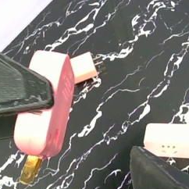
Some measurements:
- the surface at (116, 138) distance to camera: 18 in.
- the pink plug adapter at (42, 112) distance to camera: 6 in.
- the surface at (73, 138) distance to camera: 18 in.
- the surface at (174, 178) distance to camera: 4 in.
